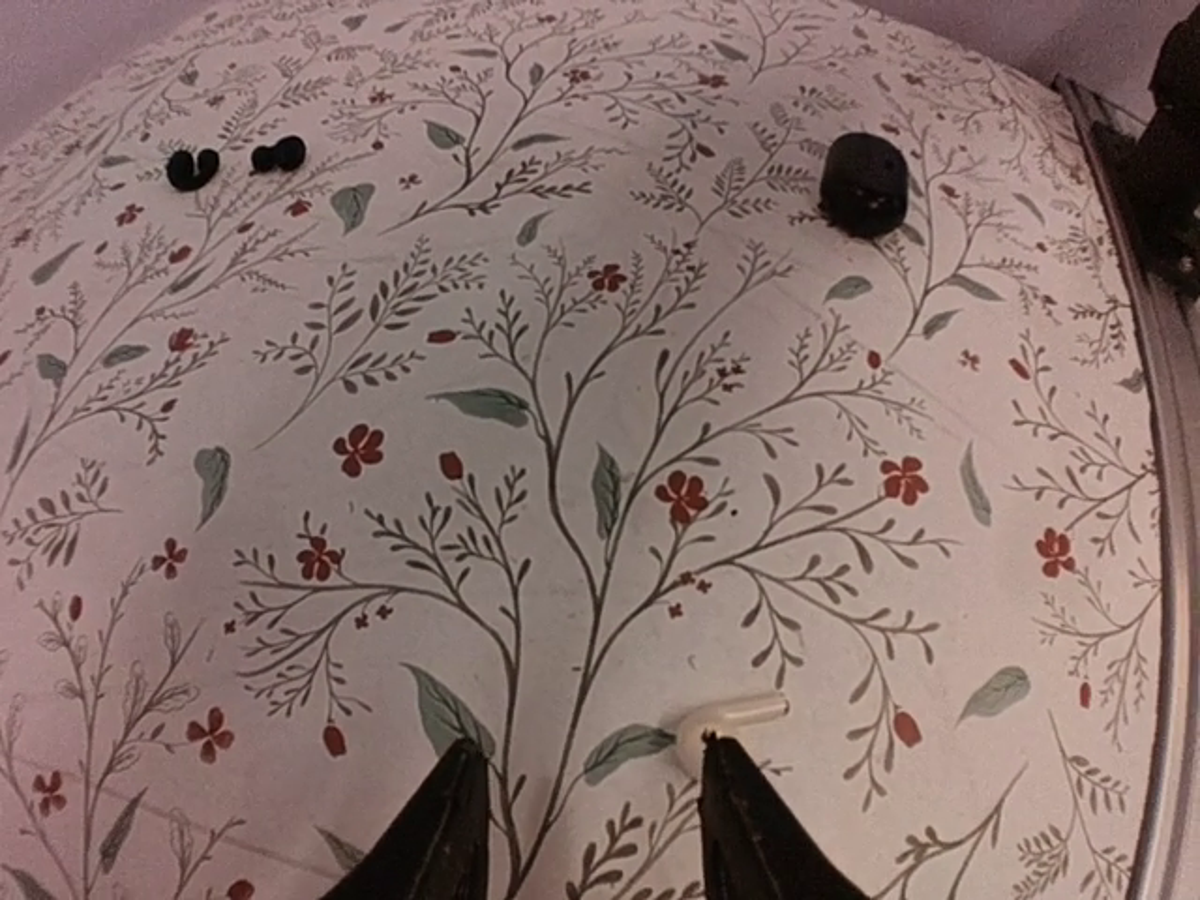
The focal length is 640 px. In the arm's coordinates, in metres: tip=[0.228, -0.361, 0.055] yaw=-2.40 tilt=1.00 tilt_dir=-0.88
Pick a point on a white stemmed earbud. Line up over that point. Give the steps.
White stemmed earbud: pixel (722, 720)
Spot straight below the gripper: (579, 775)
Error right in the picture ≈ 0.035 m
Error up in the picture ≈ 0.013 m
Picture right, in the arm's axes = (cos(yaw), sin(yaw)) = (cos(-2.40), sin(-2.40)) = (-0.737, -0.675)
Picture up, in the arm's axes = (-sin(yaw), cos(yaw)) = (0.675, -0.737)
Move = error right · picture right + error up · picture up = 0.035 · (-0.737, -0.675) + 0.013 · (0.675, -0.737) = (-0.017, -0.033) m
Target = tip + move = (0.228, -0.361) + (-0.017, -0.033) = (0.211, -0.394) m
Distance to move = √((-0.017)² + (-0.033)²) = 0.037 m
Already lined up (within 0.02 m)? 0.037 ≥ 0.02, so no
